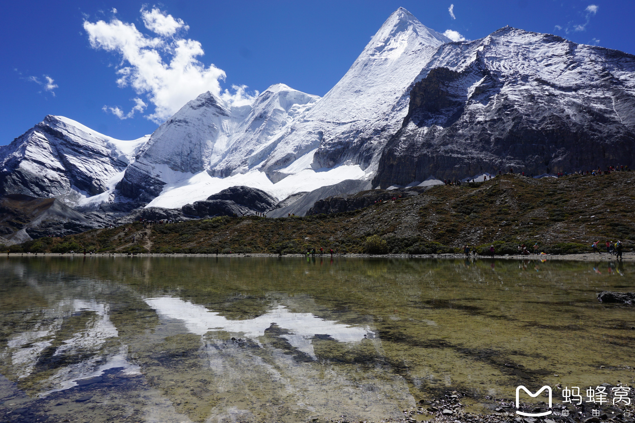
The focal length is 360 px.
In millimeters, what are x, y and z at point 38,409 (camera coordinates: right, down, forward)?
(-3481, 2470, 4508)

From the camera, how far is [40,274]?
23.5 m

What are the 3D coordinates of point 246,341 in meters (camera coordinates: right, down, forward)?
(-1.46, 2.68, 7.47)

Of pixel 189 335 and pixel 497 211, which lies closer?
pixel 189 335

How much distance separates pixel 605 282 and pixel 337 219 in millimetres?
48681

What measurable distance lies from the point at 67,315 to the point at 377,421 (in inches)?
374

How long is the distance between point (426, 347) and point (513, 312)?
4177 millimetres

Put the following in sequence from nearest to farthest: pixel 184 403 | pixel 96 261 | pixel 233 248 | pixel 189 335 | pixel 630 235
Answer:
1. pixel 184 403
2. pixel 189 335
3. pixel 630 235
4. pixel 96 261
5. pixel 233 248

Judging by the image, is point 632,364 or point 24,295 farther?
point 24,295

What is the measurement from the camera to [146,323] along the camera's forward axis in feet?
29.5

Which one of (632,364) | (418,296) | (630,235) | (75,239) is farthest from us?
(75,239)

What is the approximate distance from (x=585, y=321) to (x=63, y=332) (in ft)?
39.2

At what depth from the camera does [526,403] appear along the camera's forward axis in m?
4.59

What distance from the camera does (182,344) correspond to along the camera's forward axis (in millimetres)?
7289

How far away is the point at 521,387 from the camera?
491cm

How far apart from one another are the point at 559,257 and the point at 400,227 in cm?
2047

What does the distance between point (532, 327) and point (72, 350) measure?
9.49 metres

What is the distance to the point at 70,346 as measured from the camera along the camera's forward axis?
7176 millimetres

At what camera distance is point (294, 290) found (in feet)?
48.7

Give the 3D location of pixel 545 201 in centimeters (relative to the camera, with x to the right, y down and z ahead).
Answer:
(2747, -120, 4356)

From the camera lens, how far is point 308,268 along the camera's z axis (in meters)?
26.7

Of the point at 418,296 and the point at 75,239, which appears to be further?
the point at 75,239

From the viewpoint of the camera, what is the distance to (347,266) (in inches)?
1106
